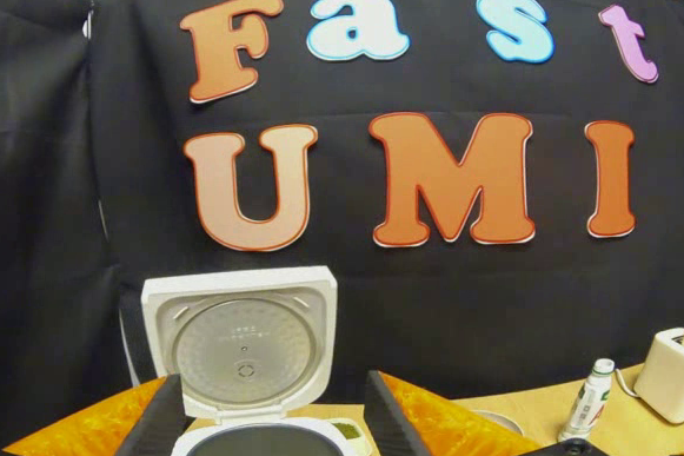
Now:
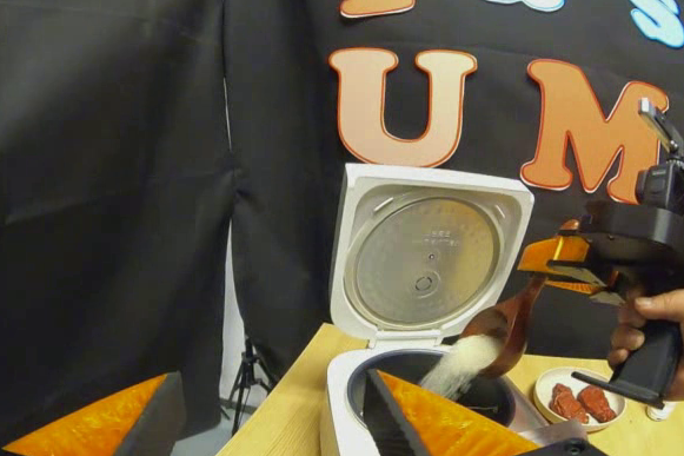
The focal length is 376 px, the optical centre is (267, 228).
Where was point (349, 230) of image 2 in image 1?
[156, 337]
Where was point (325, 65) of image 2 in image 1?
[182, 154]
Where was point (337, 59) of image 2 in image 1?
[190, 148]
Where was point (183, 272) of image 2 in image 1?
[77, 362]
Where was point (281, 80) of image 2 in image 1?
[144, 171]
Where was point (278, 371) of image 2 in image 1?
hidden
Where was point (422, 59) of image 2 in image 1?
[265, 138]
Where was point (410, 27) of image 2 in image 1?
[254, 104]
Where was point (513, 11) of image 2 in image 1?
[356, 66]
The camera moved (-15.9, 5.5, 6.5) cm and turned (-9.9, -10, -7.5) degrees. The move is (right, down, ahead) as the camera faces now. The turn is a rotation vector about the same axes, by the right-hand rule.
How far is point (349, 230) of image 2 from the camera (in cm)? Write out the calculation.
Same point in image 1: (156, 337)
Lens distortion: too large to triangulate
Estimated depth ≈ 39.7 cm
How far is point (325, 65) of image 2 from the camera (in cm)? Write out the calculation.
Same point in image 1: (182, 154)
Lens distortion: too large to triangulate
Estimated depth ≈ 82.0 cm
